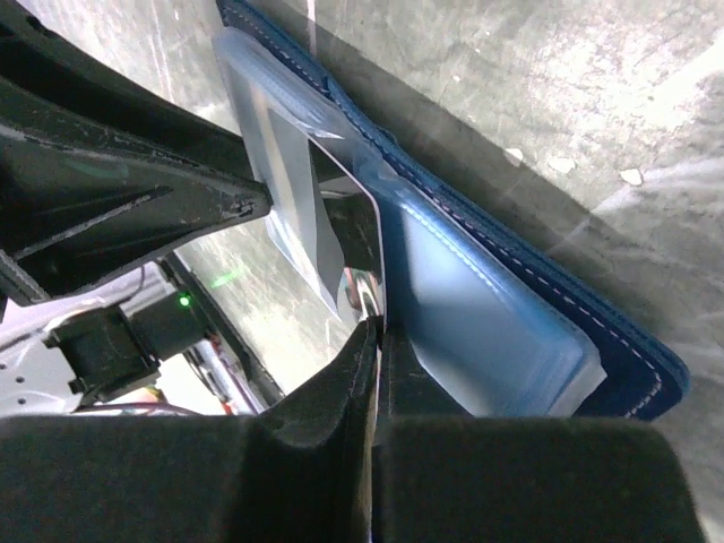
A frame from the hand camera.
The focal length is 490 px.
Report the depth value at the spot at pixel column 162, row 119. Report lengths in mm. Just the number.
172
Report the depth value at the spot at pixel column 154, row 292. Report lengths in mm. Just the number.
568
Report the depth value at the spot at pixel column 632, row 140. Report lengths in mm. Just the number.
73
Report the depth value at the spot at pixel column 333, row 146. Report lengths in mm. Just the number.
121
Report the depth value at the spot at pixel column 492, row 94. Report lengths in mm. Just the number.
92
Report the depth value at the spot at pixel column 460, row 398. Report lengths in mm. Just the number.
122
